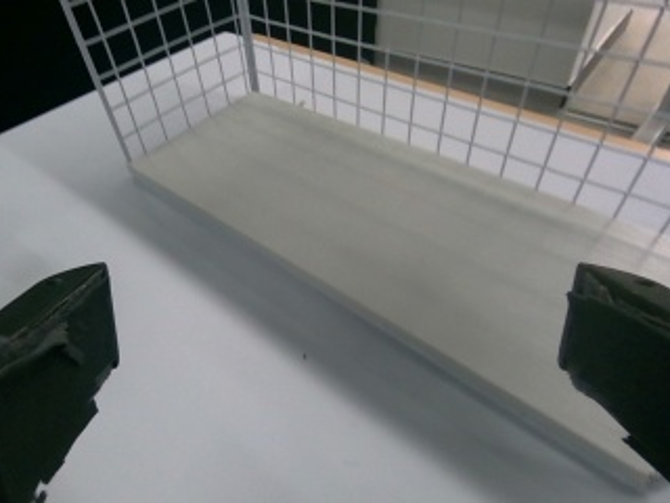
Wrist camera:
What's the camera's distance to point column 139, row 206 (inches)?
Maybe 14 inches.

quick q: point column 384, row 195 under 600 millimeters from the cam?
Yep.

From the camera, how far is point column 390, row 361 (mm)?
252 millimeters or so.

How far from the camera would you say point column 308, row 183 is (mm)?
Depth: 340 millimeters.

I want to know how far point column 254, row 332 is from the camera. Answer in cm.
Approximately 27 centimeters.

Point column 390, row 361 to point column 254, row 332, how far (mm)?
About 81 millimeters apart.

